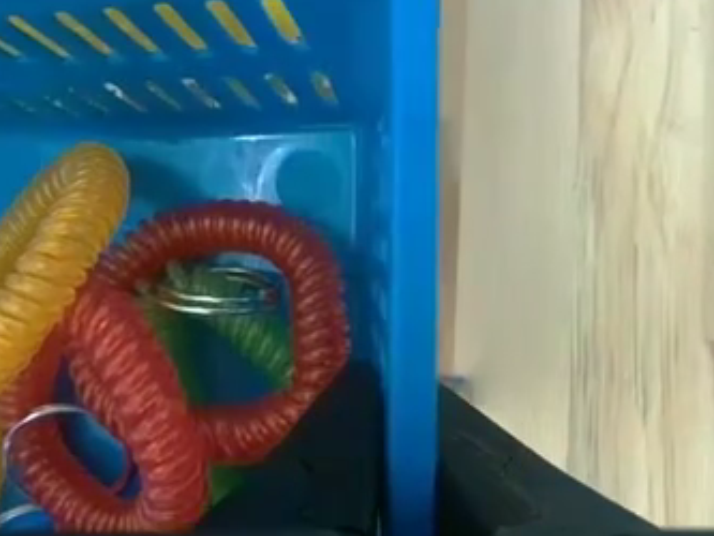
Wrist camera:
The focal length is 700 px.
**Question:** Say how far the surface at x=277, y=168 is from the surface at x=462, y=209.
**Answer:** 0.146m.

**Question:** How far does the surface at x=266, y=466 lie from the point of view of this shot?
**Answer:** 0.070m.

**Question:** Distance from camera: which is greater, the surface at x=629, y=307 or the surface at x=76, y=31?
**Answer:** The surface at x=629, y=307.

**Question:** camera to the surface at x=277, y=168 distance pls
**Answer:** 0.149m.

